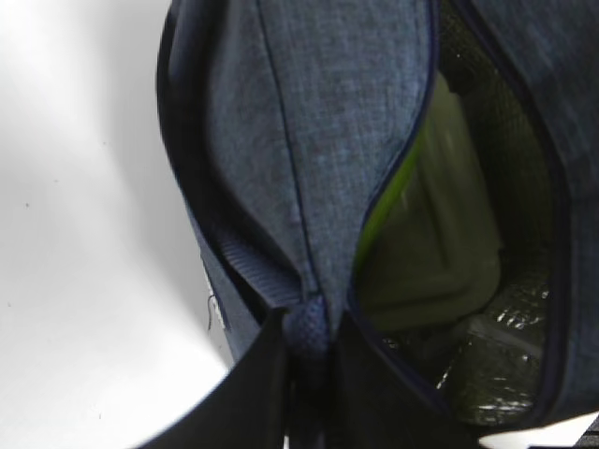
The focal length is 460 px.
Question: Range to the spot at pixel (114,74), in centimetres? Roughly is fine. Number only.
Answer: 30

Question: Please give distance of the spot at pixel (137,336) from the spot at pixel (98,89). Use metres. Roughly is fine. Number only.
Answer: 0.16

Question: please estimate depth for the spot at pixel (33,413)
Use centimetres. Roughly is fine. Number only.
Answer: 26

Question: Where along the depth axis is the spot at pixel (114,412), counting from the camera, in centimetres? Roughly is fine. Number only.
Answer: 27

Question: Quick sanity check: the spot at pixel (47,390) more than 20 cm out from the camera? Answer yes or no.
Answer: Yes

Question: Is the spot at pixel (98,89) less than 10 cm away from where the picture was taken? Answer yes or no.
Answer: No

